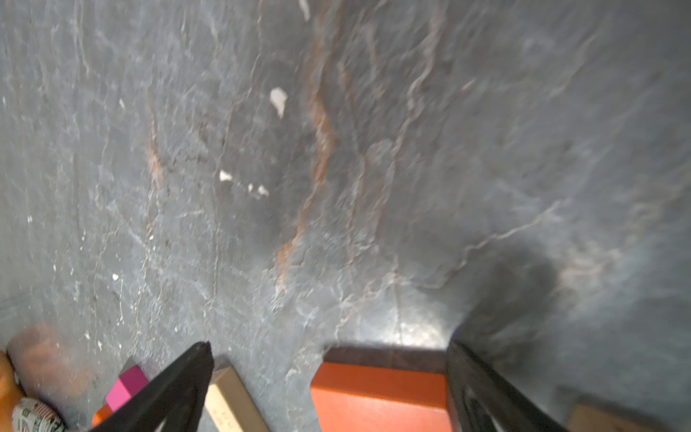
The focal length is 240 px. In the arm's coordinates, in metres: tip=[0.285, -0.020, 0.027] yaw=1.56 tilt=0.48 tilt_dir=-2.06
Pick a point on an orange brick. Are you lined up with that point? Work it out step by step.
Orange brick: pixel (363, 399)
Going straight down, the gripper lands at: (352, 322)
Error right in the picture ≈ 0.011 m
Error up in the picture ≈ -0.022 m
Picture right, in the arm's axes = (cos(yaw), sin(yaw)) = (cos(1.56), sin(1.56)) = (0.011, 1.000)
Picture up, in the arm's axes = (-sin(yaw), cos(yaw)) = (-1.000, 0.011)
Move = error right * picture right + error up * picture up = 0.011 * (0.011, 1.000) + (-0.022) * (-1.000, 0.011) = (0.022, 0.011) m
Goal = tip + move = (0.285, -0.020) + (0.022, 0.011) = (0.307, -0.009) m
Length of the move = sqrt(0.022^2 + 0.011^2) = 0.025 m
Lined up (within 0.02 m)? 0.025 >= 0.02, so no
